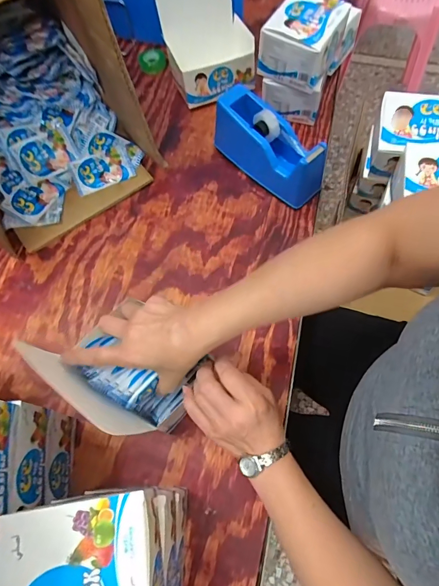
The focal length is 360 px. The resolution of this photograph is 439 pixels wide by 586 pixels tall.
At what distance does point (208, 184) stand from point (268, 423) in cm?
45.3

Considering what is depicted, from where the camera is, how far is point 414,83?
162.2 cm

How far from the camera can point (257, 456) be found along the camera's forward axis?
1.218 ft

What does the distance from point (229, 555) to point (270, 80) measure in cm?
74.1

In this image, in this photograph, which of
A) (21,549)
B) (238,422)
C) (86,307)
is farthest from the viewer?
(86,307)

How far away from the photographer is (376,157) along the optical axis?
0.568 m

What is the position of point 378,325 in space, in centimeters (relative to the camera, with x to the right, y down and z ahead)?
(27.9, 5.8, 61.9)

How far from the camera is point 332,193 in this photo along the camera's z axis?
4.671 feet

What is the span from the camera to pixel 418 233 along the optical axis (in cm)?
28.4

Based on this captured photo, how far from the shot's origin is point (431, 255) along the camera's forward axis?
0.278 metres

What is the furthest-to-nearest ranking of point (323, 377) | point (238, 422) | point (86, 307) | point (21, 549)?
point (323, 377)
point (86, 307)
point (238, 422)
point (21, 549)

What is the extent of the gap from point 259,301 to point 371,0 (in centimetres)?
142.4

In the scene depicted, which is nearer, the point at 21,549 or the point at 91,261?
the point at 21,549

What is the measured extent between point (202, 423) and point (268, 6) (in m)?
1.031

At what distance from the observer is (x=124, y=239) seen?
0.629m

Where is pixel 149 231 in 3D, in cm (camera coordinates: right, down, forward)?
(-11.7, -10.3, 63.0)

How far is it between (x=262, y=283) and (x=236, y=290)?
2.7cm

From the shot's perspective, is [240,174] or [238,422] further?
[240,174]

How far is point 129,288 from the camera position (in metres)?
0.583

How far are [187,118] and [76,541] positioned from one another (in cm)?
71.9

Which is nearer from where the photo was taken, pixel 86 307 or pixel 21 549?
pixel 21 549

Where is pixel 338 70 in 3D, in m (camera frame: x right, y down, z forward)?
(0.253, -0.470, 0.779)

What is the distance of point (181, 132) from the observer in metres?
0.727
